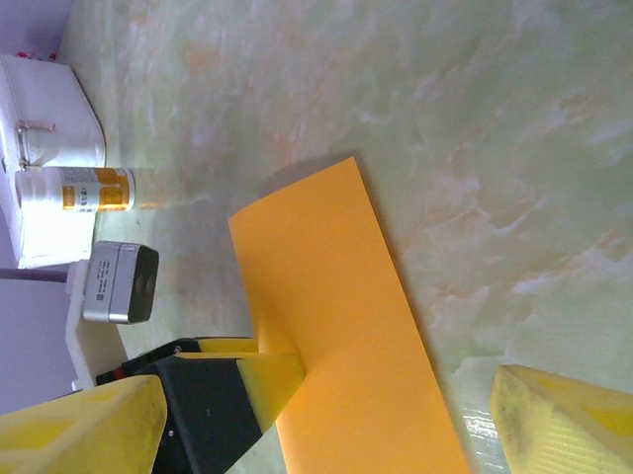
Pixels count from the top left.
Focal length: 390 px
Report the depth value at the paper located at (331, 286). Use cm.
It's about 20.7 cm away.
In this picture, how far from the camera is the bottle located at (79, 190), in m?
Maybe 0.403 m.
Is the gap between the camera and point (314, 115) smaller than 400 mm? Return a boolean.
true
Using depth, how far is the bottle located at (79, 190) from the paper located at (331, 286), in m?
0.334 m or so.
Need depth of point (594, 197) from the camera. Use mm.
Approximately 132 mm.
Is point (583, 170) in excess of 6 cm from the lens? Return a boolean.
true
